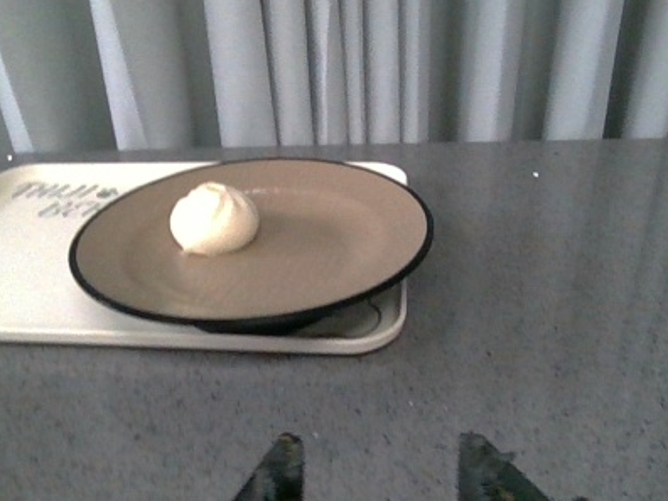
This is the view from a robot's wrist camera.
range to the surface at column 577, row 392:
13.8 in
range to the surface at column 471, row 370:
14.6 in
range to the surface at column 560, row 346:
15.2 in
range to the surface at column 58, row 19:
26.6 in
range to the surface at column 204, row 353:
15.4 in
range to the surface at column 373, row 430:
13.0 in
